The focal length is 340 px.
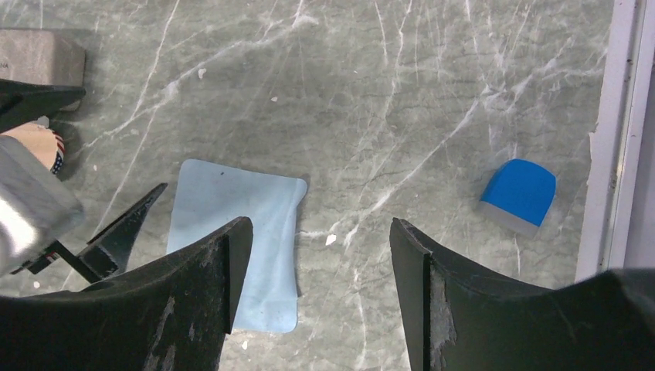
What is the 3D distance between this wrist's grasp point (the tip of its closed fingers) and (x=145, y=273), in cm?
7.7

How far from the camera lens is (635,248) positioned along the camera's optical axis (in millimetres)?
255

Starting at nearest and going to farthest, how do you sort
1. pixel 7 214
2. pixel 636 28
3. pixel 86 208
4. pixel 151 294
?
pixel 151 294, pixel 7 214, pixel 636 28, pixel 86 208

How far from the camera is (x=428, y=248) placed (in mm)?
102

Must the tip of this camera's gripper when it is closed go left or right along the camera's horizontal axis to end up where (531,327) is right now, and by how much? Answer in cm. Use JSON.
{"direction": "right", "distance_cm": 3.5}

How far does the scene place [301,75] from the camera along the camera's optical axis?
0.30 m

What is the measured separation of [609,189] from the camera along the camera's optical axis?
259 mm

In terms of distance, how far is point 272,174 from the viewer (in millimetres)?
298

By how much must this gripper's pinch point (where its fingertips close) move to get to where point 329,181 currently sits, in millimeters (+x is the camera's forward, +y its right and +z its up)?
(142, 2, 21)

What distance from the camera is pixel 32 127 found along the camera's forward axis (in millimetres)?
316

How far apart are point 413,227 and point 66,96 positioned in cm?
25.7

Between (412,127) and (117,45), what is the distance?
0.30 m

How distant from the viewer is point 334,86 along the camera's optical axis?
293mm

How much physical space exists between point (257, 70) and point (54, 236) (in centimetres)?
22.3

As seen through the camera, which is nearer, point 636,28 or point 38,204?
point 38,204

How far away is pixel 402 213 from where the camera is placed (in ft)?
0.92

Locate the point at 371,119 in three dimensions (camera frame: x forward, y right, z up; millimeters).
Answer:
(287, 32, 55)

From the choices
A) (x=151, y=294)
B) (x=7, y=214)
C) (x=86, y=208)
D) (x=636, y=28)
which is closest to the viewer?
(x=151, y=294)

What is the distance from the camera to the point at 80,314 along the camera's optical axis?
49mm

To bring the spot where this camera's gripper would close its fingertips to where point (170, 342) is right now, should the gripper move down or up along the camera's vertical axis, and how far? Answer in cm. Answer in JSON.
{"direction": "down", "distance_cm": 1.7}

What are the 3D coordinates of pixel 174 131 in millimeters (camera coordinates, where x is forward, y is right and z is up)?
(314, -149, 50)

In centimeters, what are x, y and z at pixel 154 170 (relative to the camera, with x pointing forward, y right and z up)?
(31.6, -16.9, 1.3)

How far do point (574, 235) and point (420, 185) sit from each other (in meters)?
0.12

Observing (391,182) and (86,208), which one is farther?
(86,208)

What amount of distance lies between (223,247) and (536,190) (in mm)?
232

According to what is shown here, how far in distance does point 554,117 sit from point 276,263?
0.26m

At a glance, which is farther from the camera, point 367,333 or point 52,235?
point 367,333
